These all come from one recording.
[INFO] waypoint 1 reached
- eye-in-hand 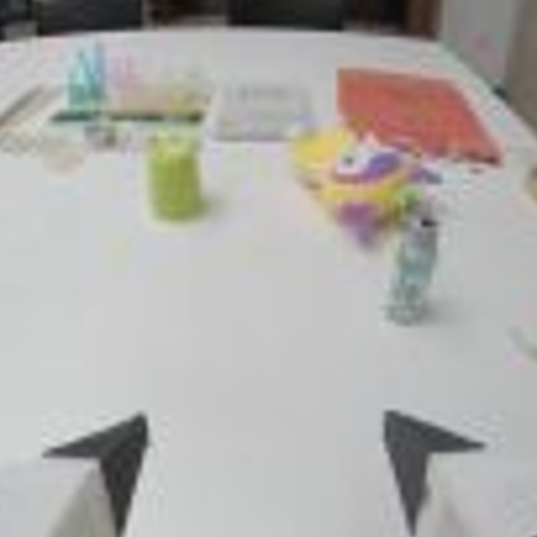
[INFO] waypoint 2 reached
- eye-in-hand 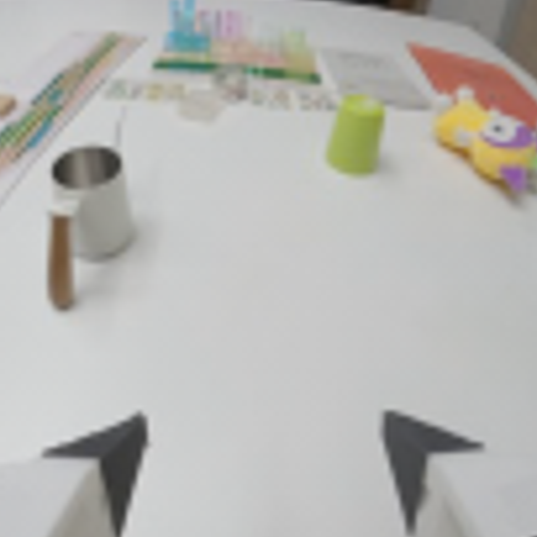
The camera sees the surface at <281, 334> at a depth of 40.3 cm.
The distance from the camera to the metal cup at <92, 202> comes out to 38.3 cm.
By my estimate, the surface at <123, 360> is 36.1 cm from the camera.
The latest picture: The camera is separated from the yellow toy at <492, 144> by 58.8 cm.
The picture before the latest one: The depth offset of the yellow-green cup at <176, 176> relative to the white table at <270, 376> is 11.9 cm.
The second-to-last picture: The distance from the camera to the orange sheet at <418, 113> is 83.7 cm.
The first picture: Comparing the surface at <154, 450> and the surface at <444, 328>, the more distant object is the surface at <444, 328>.
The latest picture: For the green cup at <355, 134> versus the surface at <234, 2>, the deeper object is the surface at <234, 2>.
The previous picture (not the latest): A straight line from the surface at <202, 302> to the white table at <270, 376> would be 11.6 cm long.
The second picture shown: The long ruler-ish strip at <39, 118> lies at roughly 58.5 cm from the camera.
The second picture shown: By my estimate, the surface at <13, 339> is 35.3 cm from the camera.
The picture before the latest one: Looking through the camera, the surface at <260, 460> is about 36.0 cm away.
